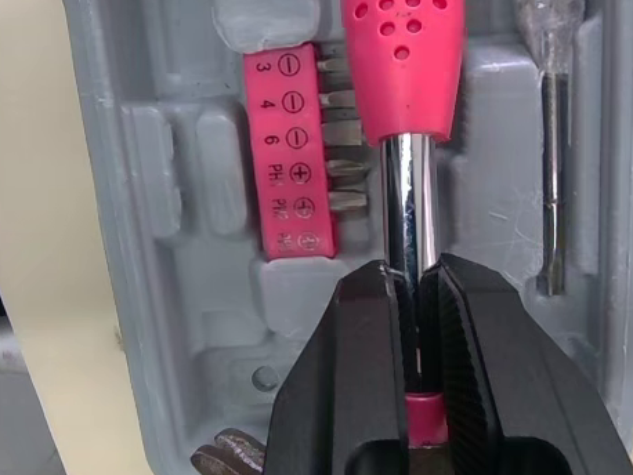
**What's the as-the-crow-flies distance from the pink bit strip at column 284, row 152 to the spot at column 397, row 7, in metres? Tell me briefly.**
roughly 0.041m

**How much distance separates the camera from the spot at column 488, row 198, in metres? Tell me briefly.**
0.117m or so.

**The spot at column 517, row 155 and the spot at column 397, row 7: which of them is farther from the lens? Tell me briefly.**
The spot at column 517, row 155 is further away.

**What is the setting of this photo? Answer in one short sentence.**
It shows the inside of a grey molded plastic tool case resting on a pale surface.

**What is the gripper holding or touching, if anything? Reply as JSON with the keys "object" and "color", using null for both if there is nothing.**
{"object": "tool with a metal shaft", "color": "pink and silver"}

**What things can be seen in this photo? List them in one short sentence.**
There is a grey plastic tool case, a pink strip of screwdriver bits, a pink-handled tool with a metal shaft, a thin screwdriver with a clear handle, part of a metal tool at the bottom, and black gripper fingers.

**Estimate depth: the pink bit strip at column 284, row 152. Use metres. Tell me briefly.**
Roughly 0.121m.

